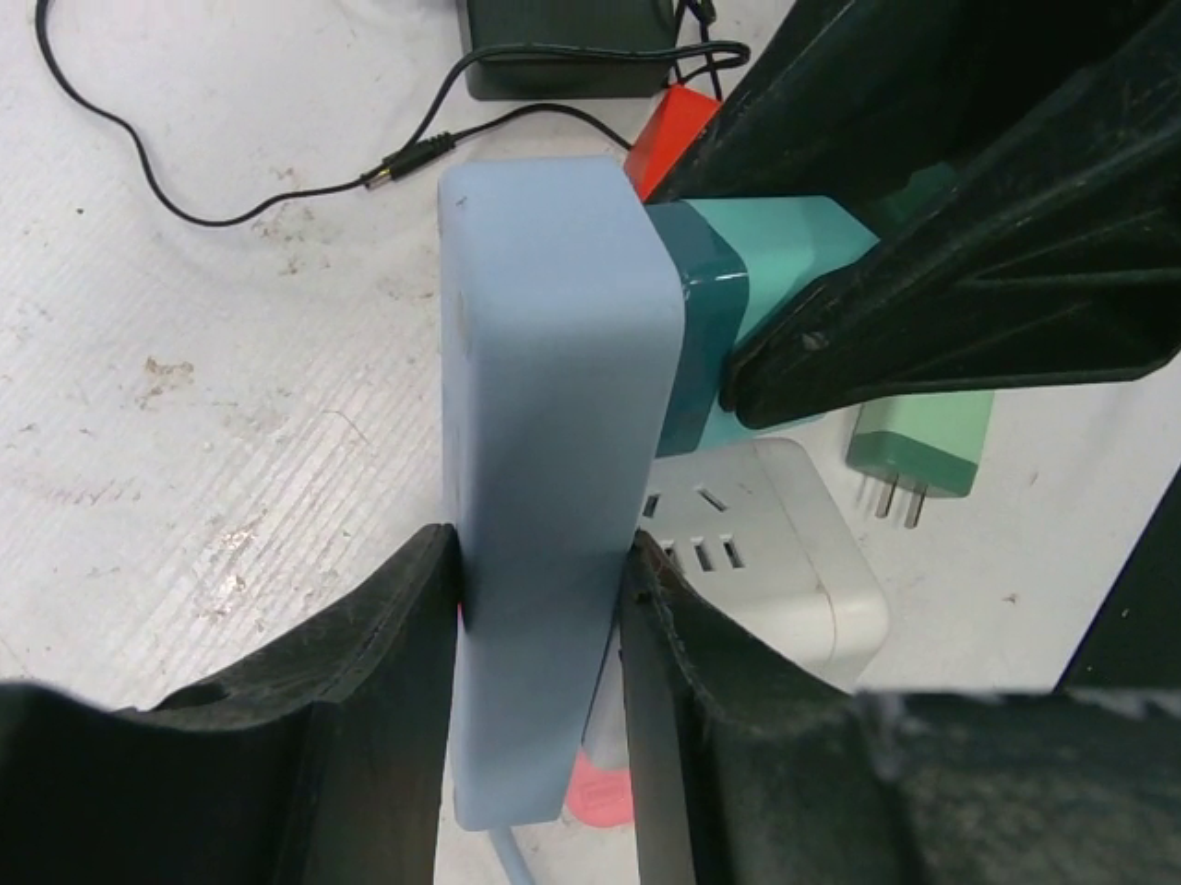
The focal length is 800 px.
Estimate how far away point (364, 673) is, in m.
0.083
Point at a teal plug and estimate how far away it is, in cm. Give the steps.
Position in the image: (916, 447)
Edge pixels: (847, 459), (978, 459)
Apparent span = 978 - 847 = 131 px
True span ≈ 4.6 cm
Distance = focal length · true span / apparent span = 800 · 4.6 / 131 = 28.1 cm
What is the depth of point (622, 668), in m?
0.135
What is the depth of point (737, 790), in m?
0.049
